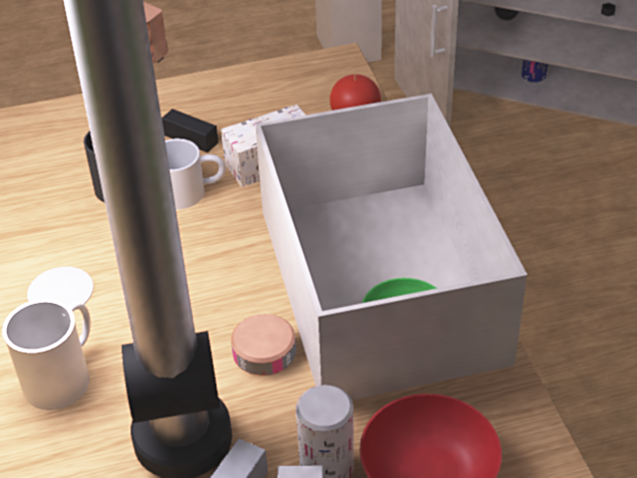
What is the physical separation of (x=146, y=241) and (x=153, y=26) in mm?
298

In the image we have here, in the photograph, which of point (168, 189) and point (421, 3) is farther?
point (421, 3)

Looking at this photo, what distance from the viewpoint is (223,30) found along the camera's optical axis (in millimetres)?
3254

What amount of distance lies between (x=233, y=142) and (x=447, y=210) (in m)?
0.34

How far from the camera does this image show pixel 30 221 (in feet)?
5.64

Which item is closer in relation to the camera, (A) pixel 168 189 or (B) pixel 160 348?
(A) pixel 168 189

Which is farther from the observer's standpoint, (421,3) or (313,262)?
(421,3)

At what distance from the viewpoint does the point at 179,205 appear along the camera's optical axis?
1.72 metres

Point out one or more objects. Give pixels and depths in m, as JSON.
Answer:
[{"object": "coaster", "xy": [62, 286], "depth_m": 1.611}]

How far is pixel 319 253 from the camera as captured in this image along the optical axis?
64.76 inches

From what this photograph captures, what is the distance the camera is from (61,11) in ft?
11.00

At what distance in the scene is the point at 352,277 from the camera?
5.275 ft

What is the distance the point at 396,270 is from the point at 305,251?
0.452 feet

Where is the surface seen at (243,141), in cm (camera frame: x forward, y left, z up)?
(172.8, 11.5, 14.8)

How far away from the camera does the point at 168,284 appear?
1214 mm

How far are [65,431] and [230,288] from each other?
1.028 feet

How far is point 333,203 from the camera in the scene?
172.2cm

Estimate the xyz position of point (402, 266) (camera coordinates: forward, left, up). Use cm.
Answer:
(162.0, -12.0, -3.9)
